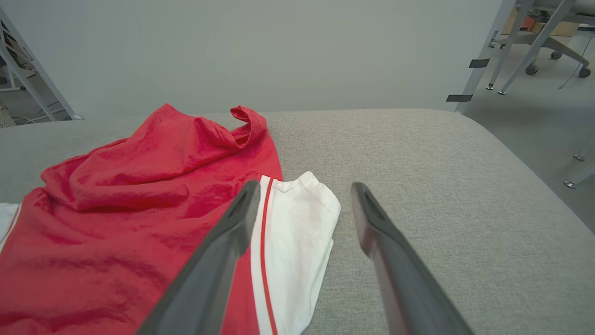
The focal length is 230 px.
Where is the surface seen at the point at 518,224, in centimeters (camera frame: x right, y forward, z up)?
(23.5, 23.2, -6.1)

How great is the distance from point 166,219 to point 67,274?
8.4cm

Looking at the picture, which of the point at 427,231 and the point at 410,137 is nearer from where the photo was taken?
the point at 427,231

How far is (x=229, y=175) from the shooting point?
0.905 ft

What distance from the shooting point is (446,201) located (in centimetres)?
25.4

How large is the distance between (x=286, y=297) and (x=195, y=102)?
62.8 cm

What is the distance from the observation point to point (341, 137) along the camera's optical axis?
0.350 metres

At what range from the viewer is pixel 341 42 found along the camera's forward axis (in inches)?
21.20

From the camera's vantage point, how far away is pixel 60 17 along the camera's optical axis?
0.518 metres

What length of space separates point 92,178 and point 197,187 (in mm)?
119

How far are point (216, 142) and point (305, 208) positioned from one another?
148 mm

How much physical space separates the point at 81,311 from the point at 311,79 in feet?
1.933

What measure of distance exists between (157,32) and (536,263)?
2.546ft

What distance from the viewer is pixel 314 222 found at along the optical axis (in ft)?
0.726

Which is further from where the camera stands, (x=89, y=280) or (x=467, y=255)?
(x=467, y=255)

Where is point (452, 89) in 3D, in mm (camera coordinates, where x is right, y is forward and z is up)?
(419, 602, 208)

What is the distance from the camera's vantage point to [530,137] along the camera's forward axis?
3.496 feet

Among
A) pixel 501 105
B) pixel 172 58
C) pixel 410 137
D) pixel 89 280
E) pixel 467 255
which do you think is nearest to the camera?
pixel 89 280

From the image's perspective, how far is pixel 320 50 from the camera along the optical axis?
55.2 cm

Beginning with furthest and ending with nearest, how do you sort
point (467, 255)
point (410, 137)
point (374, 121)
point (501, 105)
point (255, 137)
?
point (501, 105), point (374, 121), point (410, 137), point (255, 137), point (467, 255)

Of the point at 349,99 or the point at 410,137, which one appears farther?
the point at 349,99

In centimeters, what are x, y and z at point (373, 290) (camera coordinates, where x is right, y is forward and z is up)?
(6.3, 18.8, -10.3)

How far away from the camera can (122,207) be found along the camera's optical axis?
245 mm
